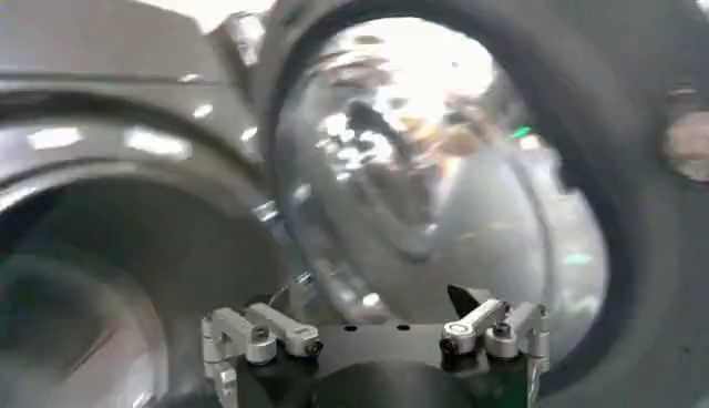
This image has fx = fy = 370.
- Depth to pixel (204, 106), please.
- Somewhere near 21.8 inches.
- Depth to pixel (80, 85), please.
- Somewhere near 16.2 inches.
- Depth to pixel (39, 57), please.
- Somewhere near 15.4 inches.
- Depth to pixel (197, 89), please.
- Somewhere near 22.0 inches.
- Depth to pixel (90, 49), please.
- Somewhere near 17.5 inches.
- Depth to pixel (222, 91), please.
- Somewhere near 23.5 inches.
